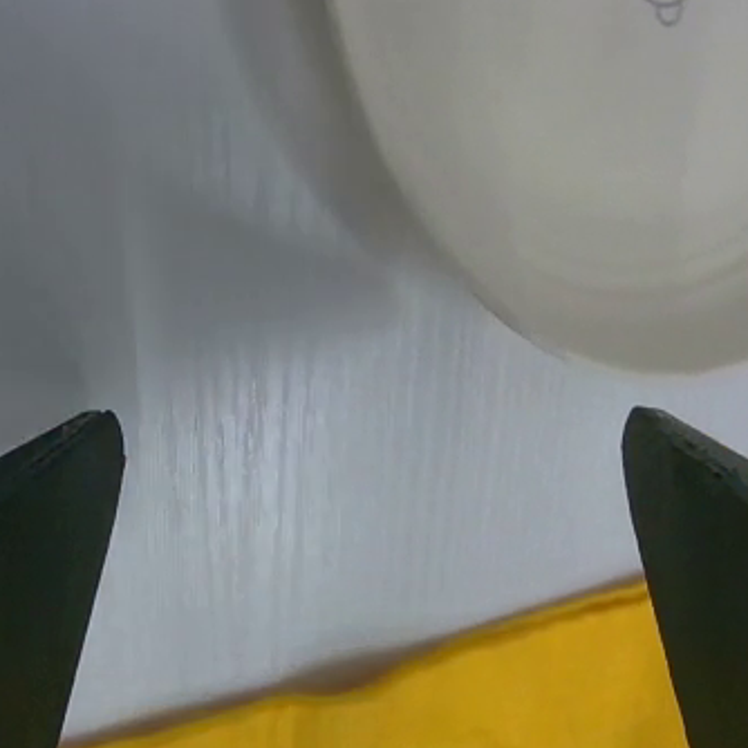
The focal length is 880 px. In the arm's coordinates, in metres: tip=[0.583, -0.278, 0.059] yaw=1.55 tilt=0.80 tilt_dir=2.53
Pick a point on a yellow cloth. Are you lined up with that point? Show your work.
Yellow cloth: at (527, 735)
Spot straight below the gripper: (308, 396)
Offset right in the image ≈ 0.063 m
Offset up in the image ≈ -0.104 m
Image right, in the arm's axes = (cos(yaw), sin(yaw)) = (cos(1.55), sin(1.55)) = (0.021, 1.000)
Image up, in the arm's axes = (-sin(yaw), cos(yaw)) = (-1.000, 0.021)
Move = offset right × image right + offset up × image up = 0.063 × (0.021, 1.000) + (-0.104) × (-1.000, 0.021) = (0.105, 0.061) m
New position = tip + move = (0.583, -0.278) + (0.105, 0.061) = (0.688, -0.217) m
Distance to move = √(0.105² + 0.061²) = 0.121 m
Lined up (within 0.02 m)? 0.121 ≥ 0.02, so no
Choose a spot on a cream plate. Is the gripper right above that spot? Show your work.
Cream plate: at (677, 39)
Spot straight below the gripper: (308, 396)
Offset right in the image ≈ 0.088 m
Offset up in the image ≈ 0.069 m
Image right, in the arm's axes = (cos(yaw), sin(yaw)) = (cos(1.55), sin(1.55)) = (0.021, 1.000)
Image up, in the arm's axes = (-sin(yaw), cos(yaw)) = (-1.000, 0.021)
Move = offset right × image right + offset up × image up = 0.088 × (0.021, 1.000) + 0.069 × (-1.000, 0.021) = (-0.067, 0.089) m
New position = tip + move = (0.583, -0.278) + (-0.067, 0.089) = (0.516, -0.189) m
Distance to move = √((-0.067)² + 0.089²) = 0.111 m
Lined up (within 0.02 m)? 0.111 ≥ 0.02, so no
